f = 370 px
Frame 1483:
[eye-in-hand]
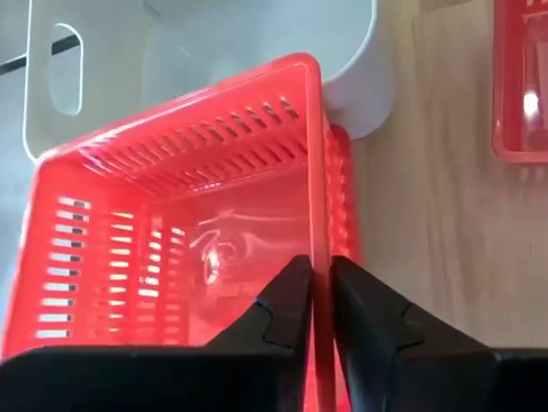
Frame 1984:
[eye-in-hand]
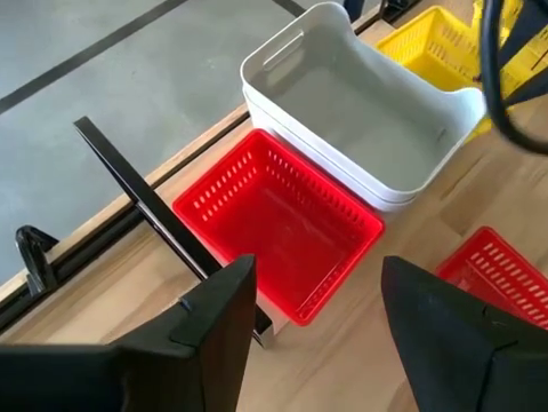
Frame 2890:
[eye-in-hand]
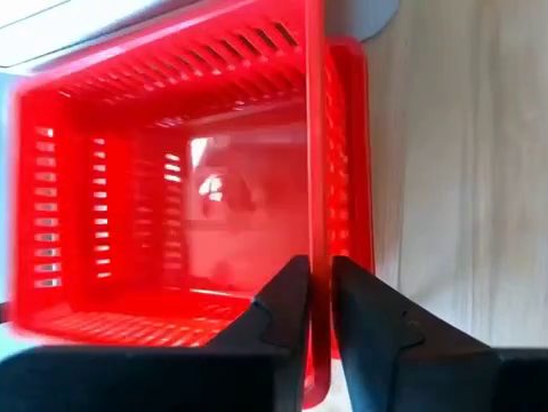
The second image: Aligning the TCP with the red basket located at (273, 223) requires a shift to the left.
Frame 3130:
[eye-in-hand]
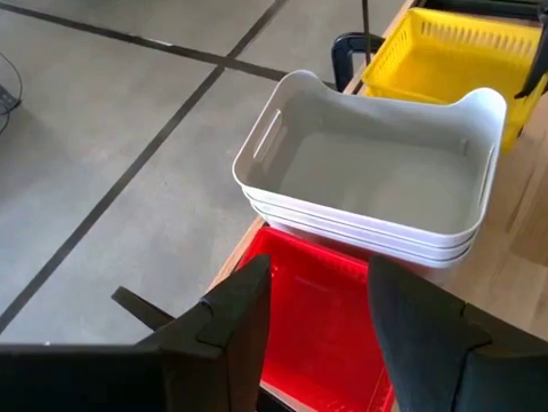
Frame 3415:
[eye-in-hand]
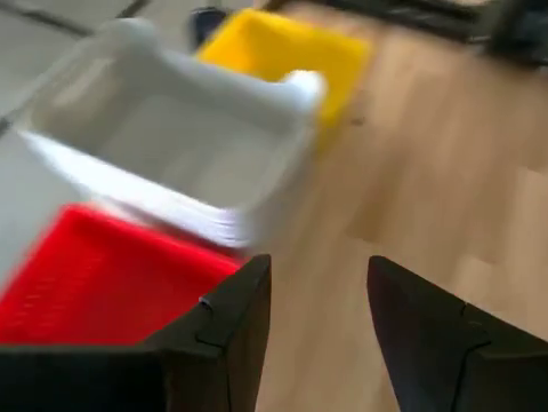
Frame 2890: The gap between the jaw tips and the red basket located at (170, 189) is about 19.6 centimeters.
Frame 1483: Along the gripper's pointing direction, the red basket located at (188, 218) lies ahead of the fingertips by 10.3 centimeters.
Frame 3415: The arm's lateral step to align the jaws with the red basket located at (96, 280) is 18.8 centimeters left.
